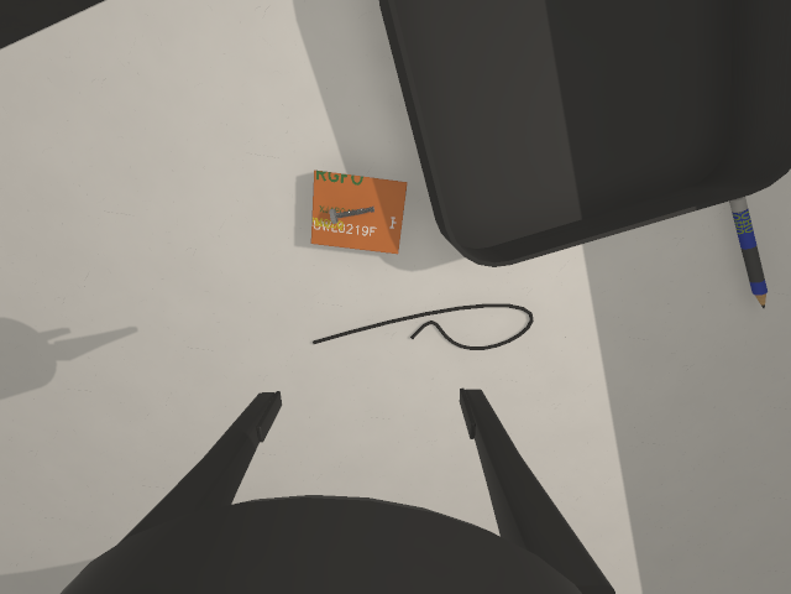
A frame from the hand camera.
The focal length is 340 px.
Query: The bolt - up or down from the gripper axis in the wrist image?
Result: The answer is up.
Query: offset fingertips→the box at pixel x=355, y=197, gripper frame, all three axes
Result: 3.2 cm to the left, 5.4 cm up and 25.5 cm forward from the fingertips.
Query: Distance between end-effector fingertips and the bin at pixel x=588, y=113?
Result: roughly 37.0 cm
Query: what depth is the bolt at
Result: About 33.5 cm.
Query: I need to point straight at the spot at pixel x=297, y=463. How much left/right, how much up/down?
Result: Needs 13.0 cm to the left and 30.7 cm down to point at the spot at pixel x=297, y=463.
